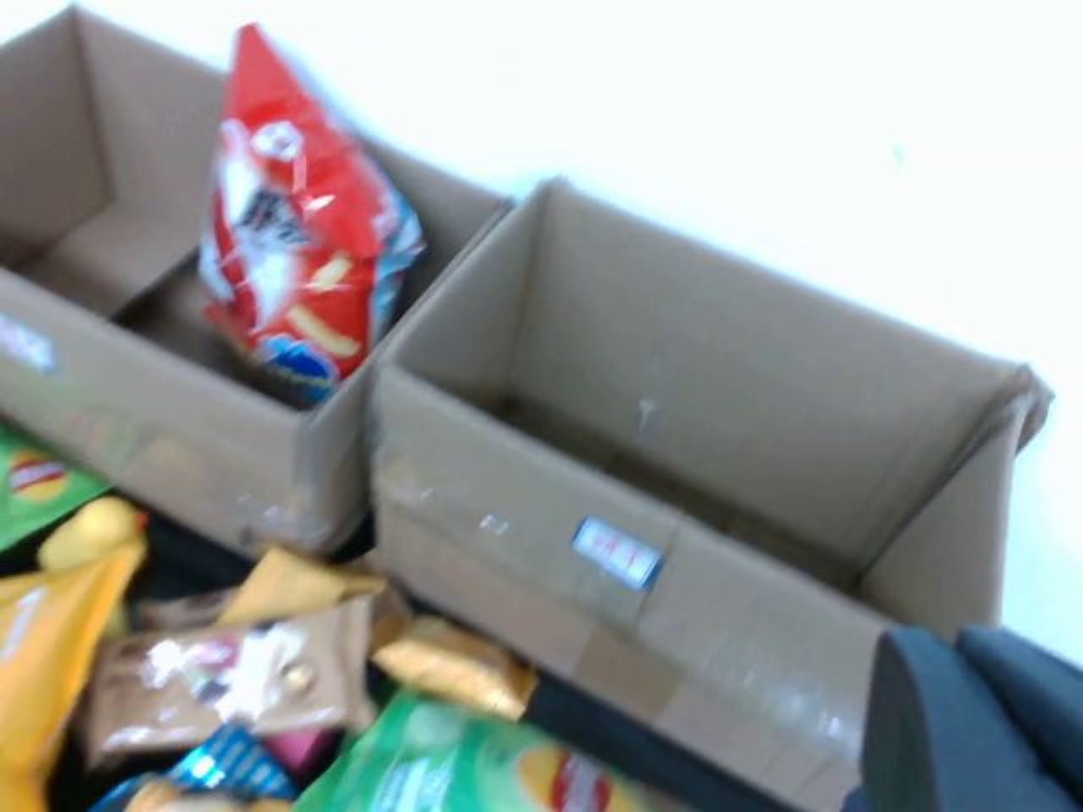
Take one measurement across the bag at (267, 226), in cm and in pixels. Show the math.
Physical size ≈ 12.0 cm
Edges: (204, 281), (357, 149)
Size in the image = √((357 − 204)² + (281 − 149)²) = 202 px
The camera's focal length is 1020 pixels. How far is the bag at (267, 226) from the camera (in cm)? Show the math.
Distance = focal length × physical size ÷ size in the image = 1020 × 12.0 ÷ 202 = 60.6 cm
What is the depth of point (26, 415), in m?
0.58
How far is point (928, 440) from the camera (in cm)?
56.7
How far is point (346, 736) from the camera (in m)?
0.47
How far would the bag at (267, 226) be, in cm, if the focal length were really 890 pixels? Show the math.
Distance = focal length × physical size ÷ size in the image = 890 × 12.0 ÷ 202 = 52.9 cm
